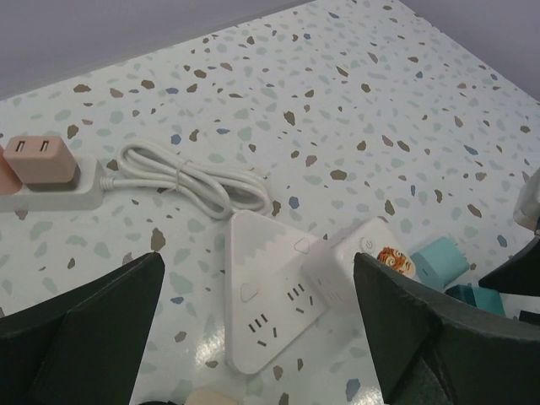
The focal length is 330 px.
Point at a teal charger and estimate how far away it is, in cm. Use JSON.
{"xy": [440, 261], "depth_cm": 32.8}
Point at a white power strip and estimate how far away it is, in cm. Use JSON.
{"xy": [87, 197], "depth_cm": 31.1}
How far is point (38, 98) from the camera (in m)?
0.385
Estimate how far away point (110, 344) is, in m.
0.099
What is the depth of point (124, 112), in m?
0.394
